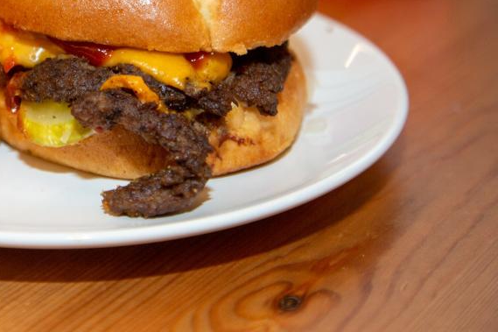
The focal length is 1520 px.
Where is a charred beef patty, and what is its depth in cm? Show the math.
Pixel: (155, 123)
Edges: (13, 91), (276, 112)
Span in the image = sqrt((276 - 13)**2 + (112 - 91)**2) = 264 px
Real span ~ 8.3 cm
Distance = focal length * real span / span in the image = 1520 * 8.3 / 264 = 47.8 cm
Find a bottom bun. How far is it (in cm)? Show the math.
Pixel: (145, 157)
Edges: (9, 144), (298, 130)
Span in the image = sqrt((298 - 9)**2 + (144 - 130)**2) = 289 px
Real span ~ 9.5 cm
Distance = focal length * real span / span in the image = 1520 * 9.5 / 289 = 50.0 cm
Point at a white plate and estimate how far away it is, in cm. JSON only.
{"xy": [74, 199], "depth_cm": 48.7}
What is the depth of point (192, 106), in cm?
49.6
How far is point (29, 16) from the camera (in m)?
0.506
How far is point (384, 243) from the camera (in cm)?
47.8
